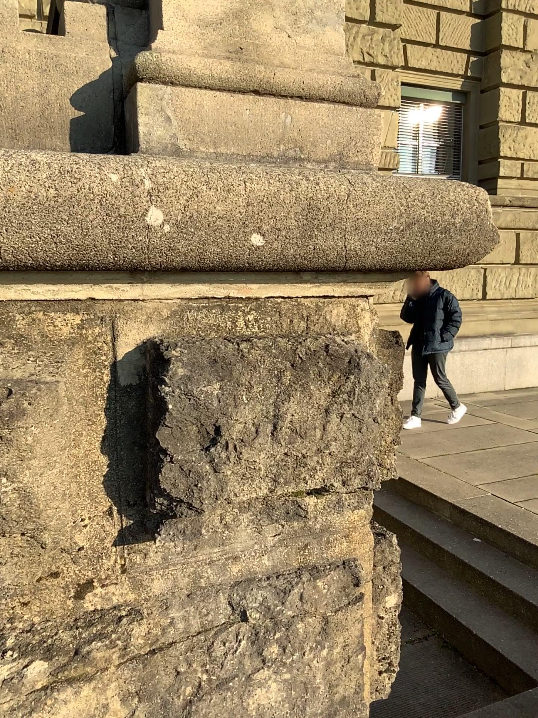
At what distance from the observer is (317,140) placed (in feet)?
3.27

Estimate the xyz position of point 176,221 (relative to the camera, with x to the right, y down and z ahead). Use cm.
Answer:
(-12, -17, 78)

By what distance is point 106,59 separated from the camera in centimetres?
97

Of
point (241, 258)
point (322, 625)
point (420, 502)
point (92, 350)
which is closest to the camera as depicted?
point (241, 258)

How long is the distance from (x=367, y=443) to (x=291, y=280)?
0.30 metres

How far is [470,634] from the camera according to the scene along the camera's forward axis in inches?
131

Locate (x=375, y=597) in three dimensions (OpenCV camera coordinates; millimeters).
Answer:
(220, 503, 1218)

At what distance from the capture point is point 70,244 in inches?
29.1

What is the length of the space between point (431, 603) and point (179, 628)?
314 cm

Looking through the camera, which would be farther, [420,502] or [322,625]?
[420,502]

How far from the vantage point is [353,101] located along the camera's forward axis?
39.9 inches

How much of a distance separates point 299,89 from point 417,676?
3136 millimetres

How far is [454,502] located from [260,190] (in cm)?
396

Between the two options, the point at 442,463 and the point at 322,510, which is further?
the point at 442,463

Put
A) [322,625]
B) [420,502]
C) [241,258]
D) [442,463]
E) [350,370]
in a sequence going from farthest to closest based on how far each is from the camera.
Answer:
1. [442,463]
2. [420,502]
3. [322,625]
4. [350,370]
5. [241,258]

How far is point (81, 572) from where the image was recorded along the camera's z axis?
928 millimetres

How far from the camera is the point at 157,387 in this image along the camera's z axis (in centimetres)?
86

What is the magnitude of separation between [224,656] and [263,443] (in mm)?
379

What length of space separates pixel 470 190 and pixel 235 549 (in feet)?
2.32

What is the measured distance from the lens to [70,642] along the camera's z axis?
2.88 ft

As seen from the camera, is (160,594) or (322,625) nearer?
(160,594)

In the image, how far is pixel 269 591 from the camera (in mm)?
1028

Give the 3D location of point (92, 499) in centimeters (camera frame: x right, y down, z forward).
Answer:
(-27, 23, 92)
